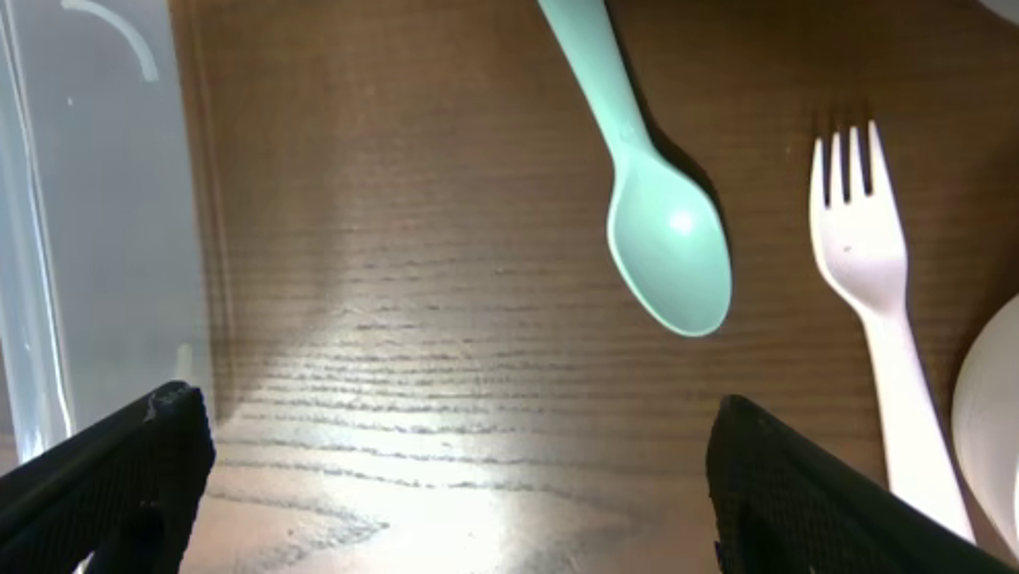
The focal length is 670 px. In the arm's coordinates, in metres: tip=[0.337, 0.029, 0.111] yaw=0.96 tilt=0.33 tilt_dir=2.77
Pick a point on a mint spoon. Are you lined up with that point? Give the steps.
Mint spoon: at (621, 141)
Going straight down, the gripper lands at: (481, 265)
Gap right in the picture ≈ 0.041 m
Gap up in the picture ≈ 0.041 m
Picture right, in the arm's axes = (cos(yaw), sin(yaw)) = (cos(0.96), sin(0.96)) = (0.574, 0.819)
Picture up, in the arm's axes = (-sin(yaw), cos(yaw)) = (-0.819, 0.574)
Move = gap right · picture right + gap up · picture up = 0.041 · (0.574, 0.819) + 0.041 · (-0.819, 0.574) = (-0.010, 0.057) m
Goal = tip + move = (0.337, 0.029) + (-0.010, 0.057) = (0.327, 0.086) m
Length of the move = √((-0.010)² + 0.057²) = 0.058 m
Lined up (within 0.02 m)? 0.058 ≥ 0.02, so no
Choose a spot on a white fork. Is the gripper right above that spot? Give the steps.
White fork: at (869, 285)
Going straight down, the gripper lands at: (481, 265)
Gap right in the picture ≈ 0.118 m
Gap up in the picture ≈ -0.003 m
Picture right, in the arm's axes = (cos(yaw), sin(yaw)) = (cos(0.96), sin(0.96)) = (0.574, 0.819)
Picture up, in the arm's axes = (-sin(yaw), cos(yaw)) = (-0.819, 0.574)
Move = gap right · picture right + gap up · picture up = 0.118 · (0.574, 0.819) + (-0.003) · (-0.819, 0.574) = (0.070, 0.095) m
Goal = tip + move = (0.337, 0.029) + (0.070, 0.095) = (0.407, 0.124) m
Length of the move = √(0.070² + 0.095²) = 0.118 m
Lined up (within 0.02 m)? 0.118 ≥ 0.02, so no
